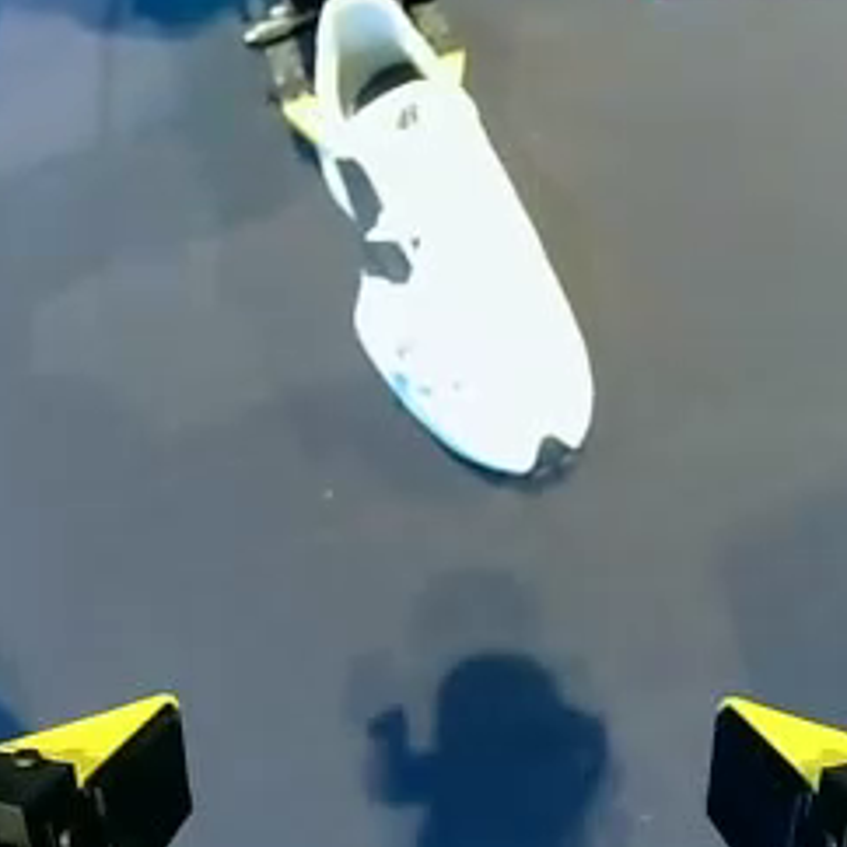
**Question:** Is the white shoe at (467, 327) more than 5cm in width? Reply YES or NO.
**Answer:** YES

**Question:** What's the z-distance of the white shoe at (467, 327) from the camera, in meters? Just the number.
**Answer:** 0.361

